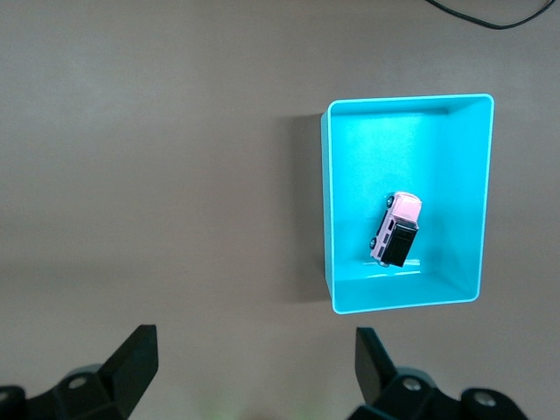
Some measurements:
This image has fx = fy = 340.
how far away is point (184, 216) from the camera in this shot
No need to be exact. 0.58 metres
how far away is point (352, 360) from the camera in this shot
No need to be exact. 0.66 metres
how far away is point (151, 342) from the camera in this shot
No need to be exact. 0.14 metres
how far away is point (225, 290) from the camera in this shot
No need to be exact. 0.61 metres
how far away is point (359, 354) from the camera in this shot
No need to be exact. 0.14 metres
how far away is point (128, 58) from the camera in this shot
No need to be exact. 0.52 metres
